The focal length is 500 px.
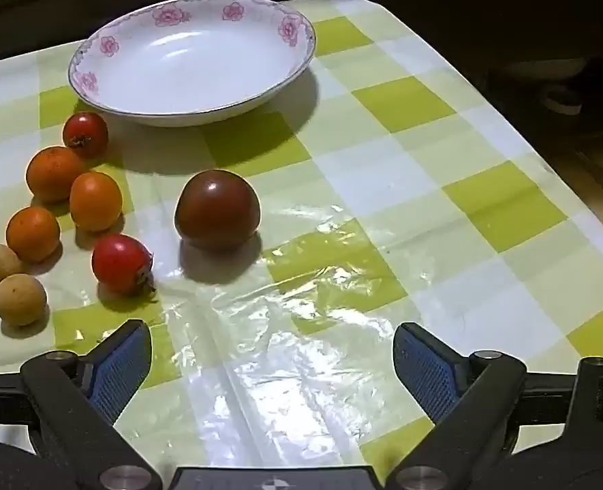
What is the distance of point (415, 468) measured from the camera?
60 mm

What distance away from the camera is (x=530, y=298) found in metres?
0.23

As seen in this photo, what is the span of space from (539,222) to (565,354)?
8.3cm

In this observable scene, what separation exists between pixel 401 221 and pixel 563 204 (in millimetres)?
101

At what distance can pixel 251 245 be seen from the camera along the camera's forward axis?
25.6 centimetres

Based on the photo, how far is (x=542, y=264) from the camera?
240 millimetres

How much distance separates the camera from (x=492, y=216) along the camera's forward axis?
0.26m

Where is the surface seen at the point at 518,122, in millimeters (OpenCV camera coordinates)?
(378, -206, 799)

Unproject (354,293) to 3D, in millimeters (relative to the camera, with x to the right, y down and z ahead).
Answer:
(25, 23, 234)

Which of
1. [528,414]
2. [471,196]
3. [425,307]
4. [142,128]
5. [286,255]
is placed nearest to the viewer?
[528,414]

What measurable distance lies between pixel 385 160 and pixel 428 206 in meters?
0.04

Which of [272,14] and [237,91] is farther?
[272,14]

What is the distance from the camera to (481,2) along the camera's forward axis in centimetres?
49.9

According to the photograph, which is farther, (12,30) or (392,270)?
(12,30)

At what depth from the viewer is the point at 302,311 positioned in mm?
229

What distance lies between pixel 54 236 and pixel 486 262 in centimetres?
22.3

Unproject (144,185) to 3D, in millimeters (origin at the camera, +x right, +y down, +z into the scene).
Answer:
(-93, -35, 286)

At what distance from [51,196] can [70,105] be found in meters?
0.11

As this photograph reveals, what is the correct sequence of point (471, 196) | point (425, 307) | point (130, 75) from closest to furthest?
1. point (425, 307)
2. point (471, 196)
3. point (130, 75)

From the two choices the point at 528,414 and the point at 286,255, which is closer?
the point at 528,414

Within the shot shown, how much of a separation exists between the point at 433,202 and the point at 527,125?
2.079ft

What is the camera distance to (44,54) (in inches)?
14.80

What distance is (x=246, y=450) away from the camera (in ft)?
0.60
